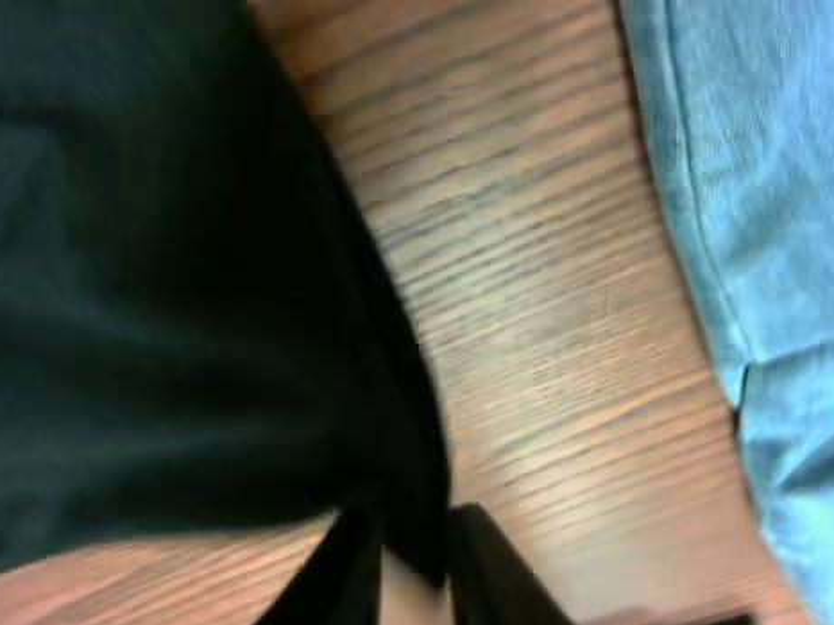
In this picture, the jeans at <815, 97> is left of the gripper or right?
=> right
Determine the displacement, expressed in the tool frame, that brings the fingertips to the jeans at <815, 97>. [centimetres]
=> right 8.3, up 6.3, forward 5.7
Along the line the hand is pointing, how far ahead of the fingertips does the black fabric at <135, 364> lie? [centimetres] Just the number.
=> 7.1
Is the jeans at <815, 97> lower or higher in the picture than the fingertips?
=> Higher.
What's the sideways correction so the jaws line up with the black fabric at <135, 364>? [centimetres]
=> left 7.9
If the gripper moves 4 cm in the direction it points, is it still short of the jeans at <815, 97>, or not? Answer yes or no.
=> Yes.
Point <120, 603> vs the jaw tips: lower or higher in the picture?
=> Lower.
